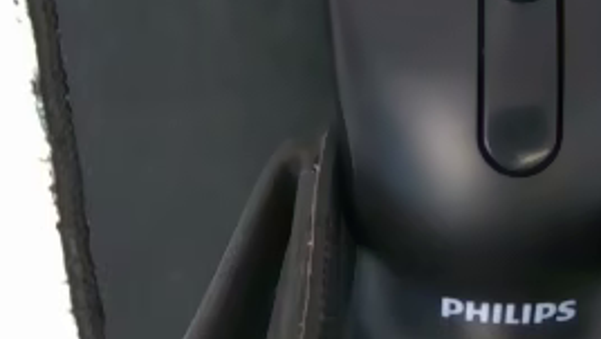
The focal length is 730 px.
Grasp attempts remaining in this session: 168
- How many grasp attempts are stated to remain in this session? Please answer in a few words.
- 168 grasp attempts
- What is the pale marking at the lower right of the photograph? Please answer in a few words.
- A Philips brand logo
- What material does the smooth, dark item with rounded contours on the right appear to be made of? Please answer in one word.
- Plastic
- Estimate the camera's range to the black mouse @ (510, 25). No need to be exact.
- 9 cm
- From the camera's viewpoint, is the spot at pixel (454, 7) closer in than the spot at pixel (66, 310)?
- Yes
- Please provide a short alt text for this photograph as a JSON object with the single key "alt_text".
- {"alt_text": "Close-up of a smooth black device beside a dark gripper finger, above a dark grey surface with a rough edge."}
